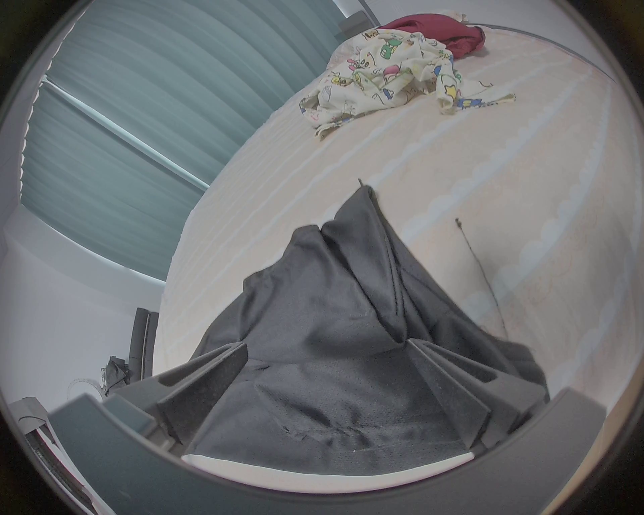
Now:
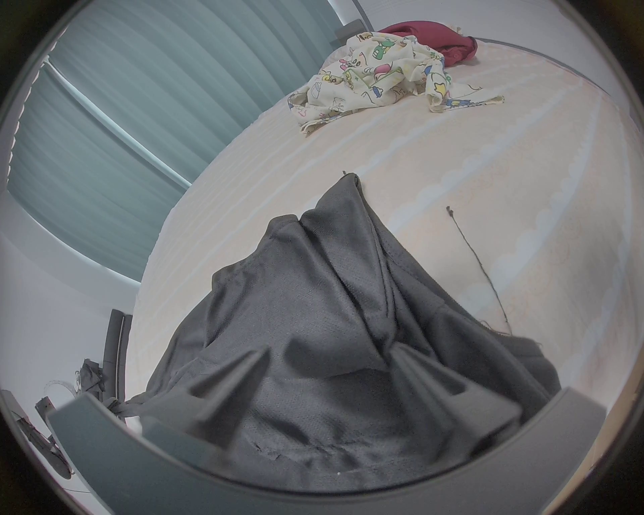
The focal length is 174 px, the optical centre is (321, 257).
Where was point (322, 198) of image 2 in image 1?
[340, 210]
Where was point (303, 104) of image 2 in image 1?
[315, 107]
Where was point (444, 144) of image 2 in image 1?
[455, 151]
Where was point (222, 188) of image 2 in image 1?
[242, 192]
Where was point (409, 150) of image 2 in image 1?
[421, 158]
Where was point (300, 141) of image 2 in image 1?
[314, 146]
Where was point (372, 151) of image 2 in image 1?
[386, 158]
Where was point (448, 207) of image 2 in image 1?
[457, 219]
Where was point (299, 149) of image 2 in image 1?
[315, 154]
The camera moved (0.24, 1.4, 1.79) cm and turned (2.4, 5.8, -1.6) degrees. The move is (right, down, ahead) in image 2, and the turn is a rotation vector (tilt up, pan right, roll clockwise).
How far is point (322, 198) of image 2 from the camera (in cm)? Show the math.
Match in image 1: (340, 210)
Lens distortion: small
Corrected for the turn = (340, 210) rotated by (-2.4, -5.8, 1.6) degrees = (323, 218)
Parallax in y = 218 - 198 = 20 px
Pixels from centre = 218 - 257 = -39 px
Depth = (focal length * move down - pixels from centre * move ahead) / parallax = (174 * 1.4 - (-39) * 1.79) / 20 = (243.6 - (-69.81)) / 20 = 313.41 / 20 = 15.7 cm
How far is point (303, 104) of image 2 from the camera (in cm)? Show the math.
Match in image 1: (315, 107)
Lens distortion: too large to triangulate
Depth by eye ≈ 28.5 cm
